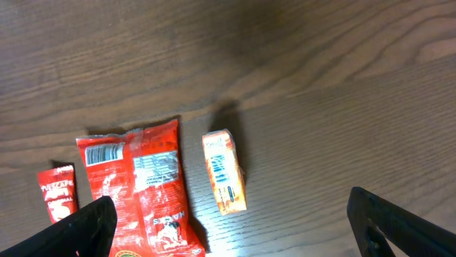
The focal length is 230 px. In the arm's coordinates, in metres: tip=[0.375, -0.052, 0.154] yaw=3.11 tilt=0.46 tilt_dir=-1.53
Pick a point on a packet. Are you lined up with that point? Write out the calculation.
Packet: pixel (222, 166)
Going straight down, the gripper lands at: (230, 170)
Gap right in the image ≈ -0.008 m
Gap up in the image ≈ 0.004 m
Image right, in the arm's axes = (cos(yaw), sin(yaw)) = (cos(3.11), sin(3.11)) = (-1.000, 0.032)
Image up, in the arm's axes = (-sin(yaw), cos(yaw)) = (-0.032, -1.000)
Move = gap right × image right + gap up × image up = -0.008 × (-1.000, 0.032) + 0.004 × (-0.032, -1.000) = (0.008, -0.004) m
New position = tip + move = (0.375, -0.052) + (0.008, -0.004) = (0.383, -0.056) m
Distance to move = √(0.008² + (-0.004)²) = 0.009 m
Lined up (within 0.02 m)? 0.009 < 0.02, so yes
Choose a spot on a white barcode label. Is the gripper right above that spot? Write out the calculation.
White barcode label: pixel (102, 153)
Going straight down, the gripper lands at: (230, 170)
Gap right in the image ≈ -0.132 m
Gap up in the image ≈ 0.012 m
Image right, in the arm's axes = (cos(yaw), sin(yaw)) = (cos(3.11), sin(3.11)) = (-1.000, 0.032)
Image up, in the arm's axes = (-sin(yaw), cos(yaw)) = (-0.032, -1.000)
Move = gap right × image right + gap up × image up = -0.132 × (-1.000, 0.032) + 0.012 × (-0.032, -1.000) = (0.132, -0.016) m
New position = tip + move = (0.375, -0.052) + (0.132, -0.016) = (0.507, -0.068) m
Distance to move = √(0.132² + (-0.016)²) = 0.133 m
Lined up (within 0.02 m)? 0.133 ≥ 0.02, so no
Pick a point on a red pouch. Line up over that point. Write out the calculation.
Red pouch: pixel (55, 178)
Going straight down, the gripper lands at: (230, 170)
Gap right in the image ≈ -0.199 m
Gap up in the image ≈ -0.018 m
Image right, in the arm's axes = (cos(yaw), sin(yaw)) = (cos(3.11), sin(3.11)) = (-1.000, 0.032)
Image up, in the arm's axes = (-sin(yaw), cos(yaw)) = (-0.032, -1.000)
Move = gap right × image right + gap up × image up = -0.199 × (-1.000, 0.032) + (-0.018) × (-0.032, -1.000) = (0.200, 0.012) m
New position = tip + move = (0.375, -0.052) + (0.200, 0.012) = (0.575, -0.040) m
Distance to move = √(0.200² + 0.012²) = 0.200 m
Already lined up (within 0.02 m)? 0.200 ≥ 0.02, so no
